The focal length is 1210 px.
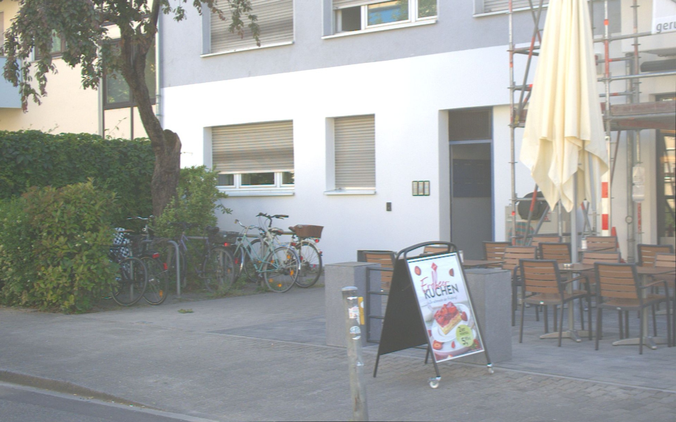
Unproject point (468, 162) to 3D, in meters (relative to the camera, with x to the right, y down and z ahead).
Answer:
(2.31, -0.78, 21.10)

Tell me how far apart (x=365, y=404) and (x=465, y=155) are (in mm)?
11907

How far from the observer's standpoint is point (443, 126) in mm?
20316

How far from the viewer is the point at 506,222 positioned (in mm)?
19769

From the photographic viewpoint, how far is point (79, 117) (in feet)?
92.0

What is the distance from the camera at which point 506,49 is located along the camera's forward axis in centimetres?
1938

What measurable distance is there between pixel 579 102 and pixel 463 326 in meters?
3.95

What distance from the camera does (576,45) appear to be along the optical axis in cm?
1332

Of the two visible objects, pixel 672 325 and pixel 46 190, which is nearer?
pixel 672 325

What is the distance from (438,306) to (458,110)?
406 inches

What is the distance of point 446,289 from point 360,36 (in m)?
12.0

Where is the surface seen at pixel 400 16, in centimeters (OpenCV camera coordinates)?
(128, -374, 2379)

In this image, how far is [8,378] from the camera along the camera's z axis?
11.1 metres

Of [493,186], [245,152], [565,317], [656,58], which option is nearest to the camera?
[565,317]

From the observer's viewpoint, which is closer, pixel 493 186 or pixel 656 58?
pixel 656 58

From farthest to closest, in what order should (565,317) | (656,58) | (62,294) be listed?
1. (656,58)
2. (62,294)
3. (565,317)

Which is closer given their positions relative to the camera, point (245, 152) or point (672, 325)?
point (672, 325)

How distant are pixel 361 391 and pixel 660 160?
8958 mm

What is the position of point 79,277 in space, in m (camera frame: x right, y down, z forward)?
(-3.30, 0.90, 15.54)

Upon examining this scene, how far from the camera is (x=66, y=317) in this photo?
15.4 m

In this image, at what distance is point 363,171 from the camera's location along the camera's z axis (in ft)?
72.1

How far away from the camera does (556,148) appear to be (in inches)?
532

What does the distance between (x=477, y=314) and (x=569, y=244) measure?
5556mm
